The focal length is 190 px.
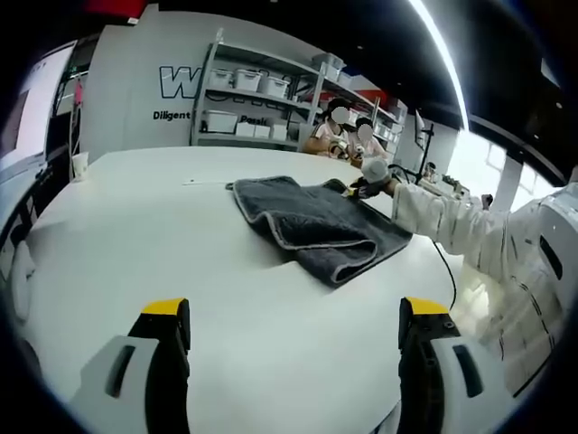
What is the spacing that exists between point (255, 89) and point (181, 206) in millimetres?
2090

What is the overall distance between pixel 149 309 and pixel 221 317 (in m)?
0.11

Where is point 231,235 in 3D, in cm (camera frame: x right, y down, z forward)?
(-10.0, 3.1, 30.2)

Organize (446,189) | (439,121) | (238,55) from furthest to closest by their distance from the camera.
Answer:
(439,121)
(446,189)
(238,55)

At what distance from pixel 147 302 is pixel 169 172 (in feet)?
1.56

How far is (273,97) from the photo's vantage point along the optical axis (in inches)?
78.36

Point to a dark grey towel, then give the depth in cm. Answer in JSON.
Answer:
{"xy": [312, 227], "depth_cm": 28.6}

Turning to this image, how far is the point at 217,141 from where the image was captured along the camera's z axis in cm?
234.0

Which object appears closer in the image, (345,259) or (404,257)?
(345,259)

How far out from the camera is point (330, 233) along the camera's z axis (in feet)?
1.00

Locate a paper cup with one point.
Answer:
(79, 166)

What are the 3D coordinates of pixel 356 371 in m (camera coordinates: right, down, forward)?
(0.063, 0.155, 0.137)

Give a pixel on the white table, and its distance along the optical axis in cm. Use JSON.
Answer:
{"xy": [135, 235], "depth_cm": 22.9}

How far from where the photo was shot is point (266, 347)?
152 mm

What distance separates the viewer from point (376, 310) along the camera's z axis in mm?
217

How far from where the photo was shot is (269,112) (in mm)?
2706

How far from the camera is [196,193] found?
1.342ft

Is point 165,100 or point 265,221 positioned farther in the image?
point 165,100

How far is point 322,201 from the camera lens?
511 mm

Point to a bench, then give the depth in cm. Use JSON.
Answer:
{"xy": [208, 244], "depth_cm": 26.7}

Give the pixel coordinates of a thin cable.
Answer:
[454,287]

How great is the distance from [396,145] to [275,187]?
17.014ft
